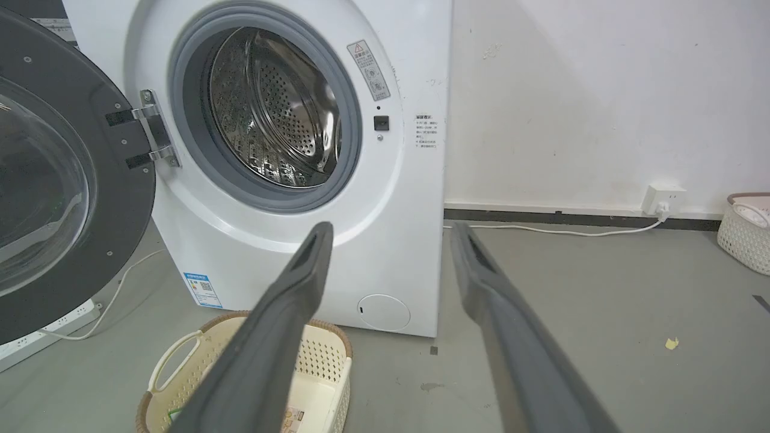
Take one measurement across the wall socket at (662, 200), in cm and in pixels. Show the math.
True size ≈ 10.8 cm
Endpoints: (644, 198), (682, 203)
Size in pixels = √((682 - 644)² + (203 - 198)²) = 38 px
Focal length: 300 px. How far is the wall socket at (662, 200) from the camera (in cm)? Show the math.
Distance = focal length × true size / size in pixels = 300 × 10.8 / 38 = 85.3 cm
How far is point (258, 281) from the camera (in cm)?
65.2
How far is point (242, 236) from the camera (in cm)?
60.2
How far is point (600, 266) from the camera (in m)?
0.827
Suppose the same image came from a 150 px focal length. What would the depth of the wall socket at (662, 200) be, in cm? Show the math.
Distance = focal length × true size / size in pixels = 150 × 10.8 / 38 = 42.6 cm
